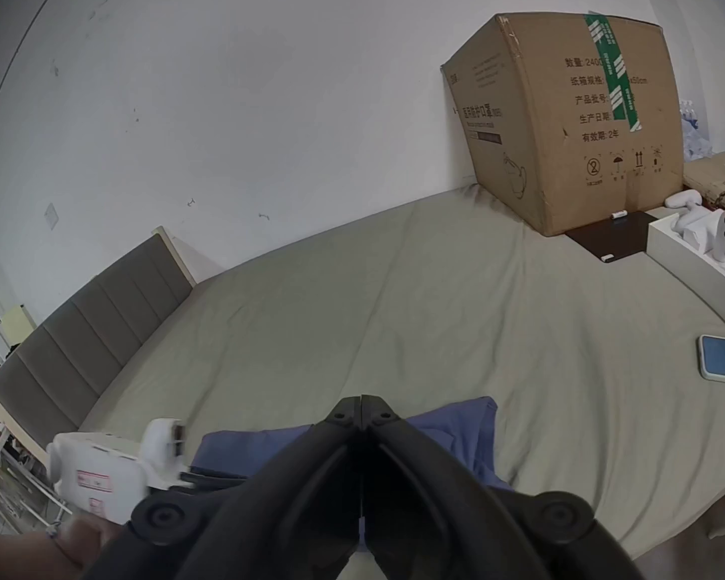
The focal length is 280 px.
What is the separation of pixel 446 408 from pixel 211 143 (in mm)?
1319

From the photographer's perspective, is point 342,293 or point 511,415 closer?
point 511,415

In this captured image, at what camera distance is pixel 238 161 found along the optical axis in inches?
42.58

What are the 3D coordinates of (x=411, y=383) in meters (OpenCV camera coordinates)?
(0.070, 0.133, 0.390)

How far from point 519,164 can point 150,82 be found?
1573 millimetres

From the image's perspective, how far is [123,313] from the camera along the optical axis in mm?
924

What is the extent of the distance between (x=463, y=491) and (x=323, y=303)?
629 millimetres

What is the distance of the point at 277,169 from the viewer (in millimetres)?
1098

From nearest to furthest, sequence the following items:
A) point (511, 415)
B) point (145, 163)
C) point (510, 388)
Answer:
point (511, 415)
point (510, 388)
point (145, 163)

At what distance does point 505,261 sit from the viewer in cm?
54.4

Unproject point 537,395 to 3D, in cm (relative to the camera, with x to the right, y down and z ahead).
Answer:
(21.6, 13.0, 29.3)

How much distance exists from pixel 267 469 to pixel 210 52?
1.433 meters

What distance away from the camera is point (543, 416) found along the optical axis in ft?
0.880

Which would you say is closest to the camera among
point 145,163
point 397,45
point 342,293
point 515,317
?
point 515,317

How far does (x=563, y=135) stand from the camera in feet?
1.433

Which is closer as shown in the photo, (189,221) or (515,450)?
(515,450)

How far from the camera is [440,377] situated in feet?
1.243

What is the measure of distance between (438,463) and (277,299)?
0.781 meters

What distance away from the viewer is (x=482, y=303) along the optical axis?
469mm

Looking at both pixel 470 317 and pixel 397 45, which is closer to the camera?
pixel 470 317

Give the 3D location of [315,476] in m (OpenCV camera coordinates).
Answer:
(-0.012, 0.049, 0.064)

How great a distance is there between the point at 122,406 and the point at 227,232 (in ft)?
3.006

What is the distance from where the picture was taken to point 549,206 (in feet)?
1.731
